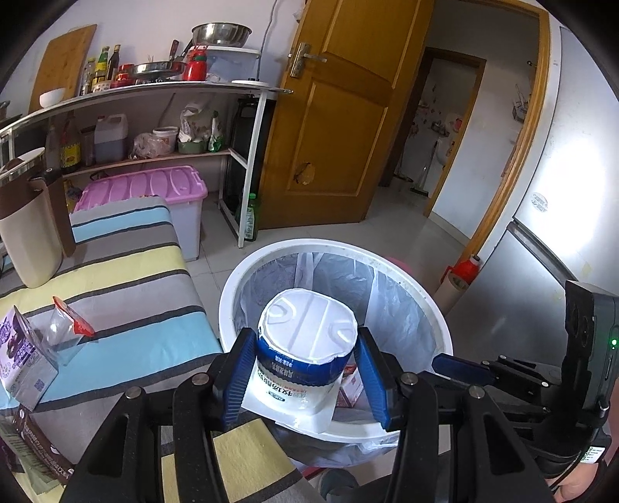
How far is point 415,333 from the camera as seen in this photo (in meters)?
0.265

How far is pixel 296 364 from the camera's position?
0.093 meters

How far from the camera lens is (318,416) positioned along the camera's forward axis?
128 millimetres

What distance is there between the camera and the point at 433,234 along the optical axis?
1949 millimetres

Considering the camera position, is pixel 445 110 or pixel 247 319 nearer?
pixel 247 319

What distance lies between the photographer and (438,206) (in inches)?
84.34

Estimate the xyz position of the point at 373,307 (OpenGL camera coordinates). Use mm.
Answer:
(93, -51, -318)

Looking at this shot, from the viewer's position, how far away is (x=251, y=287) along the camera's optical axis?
24.8 centimetres

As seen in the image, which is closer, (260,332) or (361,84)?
(260,332)

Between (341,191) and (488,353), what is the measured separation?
113.9 centimetres

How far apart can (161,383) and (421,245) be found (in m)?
1.851

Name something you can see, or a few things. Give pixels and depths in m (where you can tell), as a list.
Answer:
- purple carton [19, 360]
- wooden door [332, 128]: 1.033 m
- yogurt cup [304, 361]: 0.092 m
- clear wrapper [65, 332]
- striped cloth [128, 279]: 0.186 m
- beige jug [28, 228]

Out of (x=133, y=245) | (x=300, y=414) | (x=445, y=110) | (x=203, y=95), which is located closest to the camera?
(x=300, y=414)

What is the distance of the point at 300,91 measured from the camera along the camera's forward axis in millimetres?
826

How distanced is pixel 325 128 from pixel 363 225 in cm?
77.7

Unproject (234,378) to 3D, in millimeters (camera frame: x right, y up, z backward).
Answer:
(-27, -40, -78)

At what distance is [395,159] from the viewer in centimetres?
254.3

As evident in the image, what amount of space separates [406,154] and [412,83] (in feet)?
5.964
